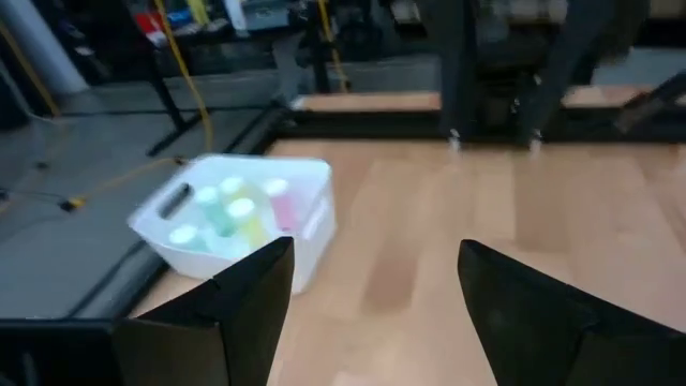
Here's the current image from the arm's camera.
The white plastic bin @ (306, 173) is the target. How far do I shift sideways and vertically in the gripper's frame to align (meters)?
left 0.058 meters, down 0.057 meters
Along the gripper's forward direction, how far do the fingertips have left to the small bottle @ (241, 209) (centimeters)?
approx. 26.2 centimeters
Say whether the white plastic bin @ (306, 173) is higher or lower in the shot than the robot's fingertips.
higher
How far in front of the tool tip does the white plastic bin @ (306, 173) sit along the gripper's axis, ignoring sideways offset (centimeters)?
approx. 29.2 centimeters
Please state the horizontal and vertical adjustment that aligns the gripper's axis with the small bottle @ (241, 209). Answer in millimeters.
left 128 millimeters, down 90 millimeters
